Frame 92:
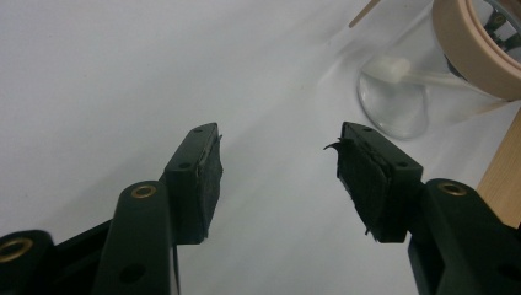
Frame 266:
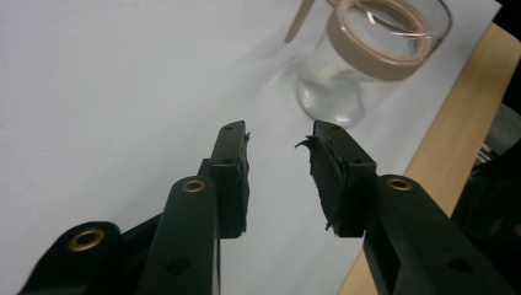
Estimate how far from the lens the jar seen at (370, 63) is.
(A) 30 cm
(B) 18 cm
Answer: B
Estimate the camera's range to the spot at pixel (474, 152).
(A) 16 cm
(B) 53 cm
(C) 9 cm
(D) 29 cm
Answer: D
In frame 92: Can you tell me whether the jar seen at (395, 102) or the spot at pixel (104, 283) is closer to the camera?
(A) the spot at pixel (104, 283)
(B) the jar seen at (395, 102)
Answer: A
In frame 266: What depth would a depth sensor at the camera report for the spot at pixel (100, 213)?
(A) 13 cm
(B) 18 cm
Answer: B
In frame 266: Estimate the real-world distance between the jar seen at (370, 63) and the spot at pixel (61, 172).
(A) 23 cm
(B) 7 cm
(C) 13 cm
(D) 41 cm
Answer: A
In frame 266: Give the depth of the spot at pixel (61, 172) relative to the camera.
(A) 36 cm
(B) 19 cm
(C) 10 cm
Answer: B
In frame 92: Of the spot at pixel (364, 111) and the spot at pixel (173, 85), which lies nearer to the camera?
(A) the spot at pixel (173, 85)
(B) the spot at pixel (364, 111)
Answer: A
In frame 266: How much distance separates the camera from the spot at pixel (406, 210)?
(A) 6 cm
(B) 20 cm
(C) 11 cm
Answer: A
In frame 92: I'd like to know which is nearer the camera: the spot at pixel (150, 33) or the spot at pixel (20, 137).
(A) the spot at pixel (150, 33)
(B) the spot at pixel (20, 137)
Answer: B
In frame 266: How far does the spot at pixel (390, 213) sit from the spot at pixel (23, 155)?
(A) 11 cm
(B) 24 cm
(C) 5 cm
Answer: B
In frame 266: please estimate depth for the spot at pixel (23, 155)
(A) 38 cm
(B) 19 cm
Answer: B
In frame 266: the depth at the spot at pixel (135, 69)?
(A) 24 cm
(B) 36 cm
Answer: A
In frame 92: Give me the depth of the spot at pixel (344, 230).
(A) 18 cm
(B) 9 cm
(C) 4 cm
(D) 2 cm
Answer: A
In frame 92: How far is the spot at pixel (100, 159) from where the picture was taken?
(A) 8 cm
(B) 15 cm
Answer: B
